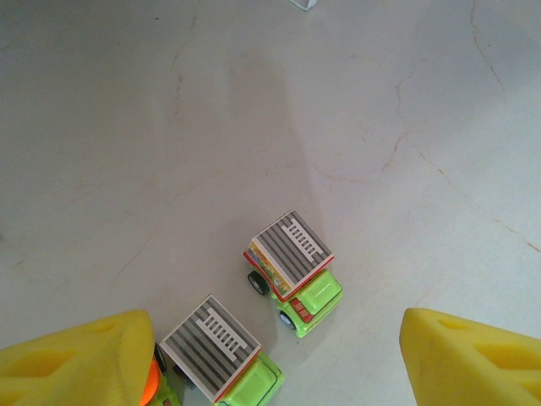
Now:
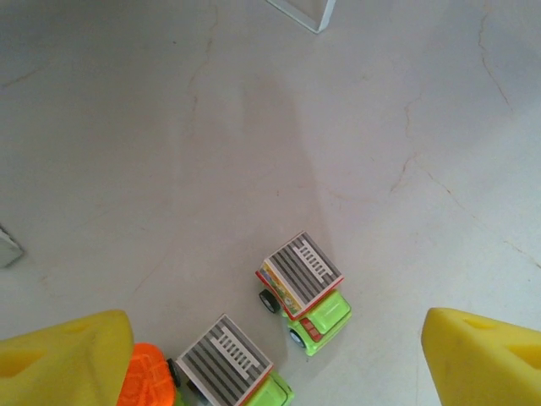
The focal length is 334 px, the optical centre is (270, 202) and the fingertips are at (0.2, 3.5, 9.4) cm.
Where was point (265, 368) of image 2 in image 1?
[253, 349]
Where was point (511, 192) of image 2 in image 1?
[504, 172]
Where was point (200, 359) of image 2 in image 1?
[185, 342]
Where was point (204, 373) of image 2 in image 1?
[189, 356]
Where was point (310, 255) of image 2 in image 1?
[299, 234]
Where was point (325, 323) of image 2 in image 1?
[315, 304]
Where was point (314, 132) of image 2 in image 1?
[304, 112]
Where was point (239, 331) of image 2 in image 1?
[226, 312]
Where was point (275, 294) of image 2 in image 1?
[263, 275]
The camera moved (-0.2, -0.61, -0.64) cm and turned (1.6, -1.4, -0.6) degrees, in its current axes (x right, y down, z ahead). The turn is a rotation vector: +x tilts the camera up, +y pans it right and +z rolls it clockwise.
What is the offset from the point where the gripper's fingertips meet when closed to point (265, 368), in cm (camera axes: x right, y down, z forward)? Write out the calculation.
In image 1: (253, 349)
Lens distortion: small
With the camera's turn undone = (253, 349) rotated by (-1.6, 1.4, 0.6) degrees = (259, 360)
Disparity in y = 360 - 368 = -8 px, too small to triangulate
Depth by eye ≈ 13.0 cm
Right of the camera = (x - centre x) · depth / focal length = (265 - 270) · 13.0 / 334 = -0.2 cm
Down from the camera = (y - centre y) · depth / focal length = (368 - 202) · 13.0 / 334 = 6.5 cm
From the fingertips = (right, down, depth) - fingertips = (-0.2, 6.5, 13.0) - (0.2, 3.5, 9.4) = (-0.4, 3.0, 3.6) cm
Between the fingers? no
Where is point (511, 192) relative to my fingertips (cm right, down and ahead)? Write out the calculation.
In image 1: (504, 172)
Lens distortion: small
With the camera's turn undone = (504, 172) rotated by (-1.6, 1.4, 0.6) degrees = (516, 183)
Disparity in y = 183 - 192 = -9 px, too small to triangulate
Depth by eye ≈ 24.1 cm
Right of the camera ≈ 17.6 cm
Down from the camera ≈ -0.7 cm
From the fingertips = (right, down, depth) - fingertips = (17.6, -0.7, 24.1) - (0.2, 3.5, 9.4) = (17.4, -4.2, 14.7) cm
Between the fingers? no
